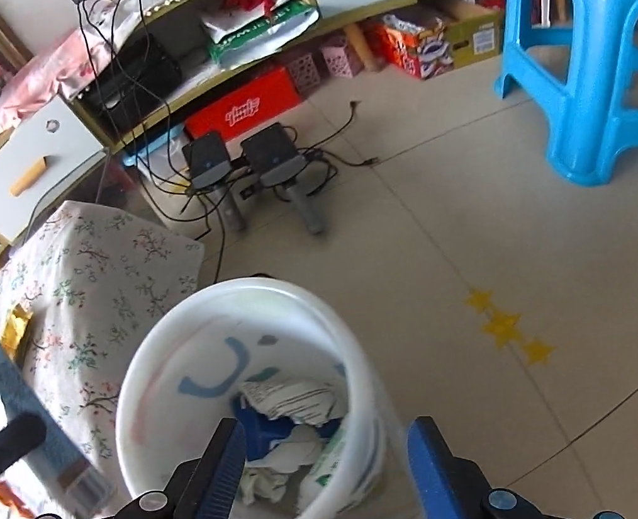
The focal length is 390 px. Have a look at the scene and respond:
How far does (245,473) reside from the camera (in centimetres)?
31.1

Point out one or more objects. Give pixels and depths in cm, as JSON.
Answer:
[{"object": "bucket", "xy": [175, 364], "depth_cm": 29.6}]

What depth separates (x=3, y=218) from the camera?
0.726 metres

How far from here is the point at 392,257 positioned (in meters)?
0.629

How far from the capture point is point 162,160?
905 mm

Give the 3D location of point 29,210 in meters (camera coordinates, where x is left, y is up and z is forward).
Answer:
(0.702, 0.156, 0.753)

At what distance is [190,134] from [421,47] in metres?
0.604

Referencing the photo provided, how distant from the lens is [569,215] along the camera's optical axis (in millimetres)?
572

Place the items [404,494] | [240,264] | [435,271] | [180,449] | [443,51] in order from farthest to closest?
[443,51], [240,264], [435,271], [404,494], [180,449]

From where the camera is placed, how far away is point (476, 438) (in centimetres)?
43.4

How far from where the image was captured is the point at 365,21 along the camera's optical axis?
34.05 inches

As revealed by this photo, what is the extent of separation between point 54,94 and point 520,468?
41.06 inches

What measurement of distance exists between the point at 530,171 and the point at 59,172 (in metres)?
0.990

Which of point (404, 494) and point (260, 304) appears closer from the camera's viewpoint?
point (260, 304)

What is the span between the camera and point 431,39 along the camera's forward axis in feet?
2.650

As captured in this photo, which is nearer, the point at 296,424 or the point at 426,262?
the point at 296,424

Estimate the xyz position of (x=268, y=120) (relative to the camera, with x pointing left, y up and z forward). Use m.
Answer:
(0.130, 0.368, 0.971)

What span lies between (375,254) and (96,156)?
646mm
